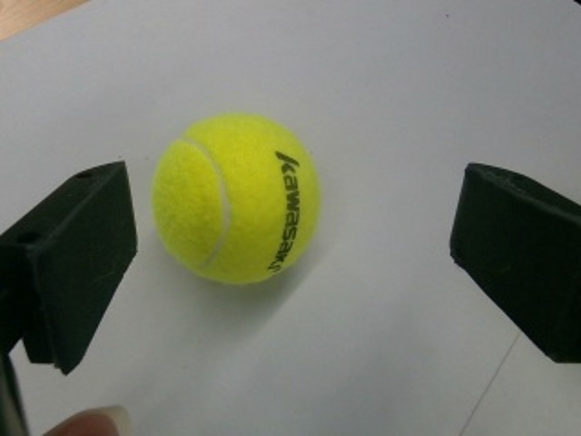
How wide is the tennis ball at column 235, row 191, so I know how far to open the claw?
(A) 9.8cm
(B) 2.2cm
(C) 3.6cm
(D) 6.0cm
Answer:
D
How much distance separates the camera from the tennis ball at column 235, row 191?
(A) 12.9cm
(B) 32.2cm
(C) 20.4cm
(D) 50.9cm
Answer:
A
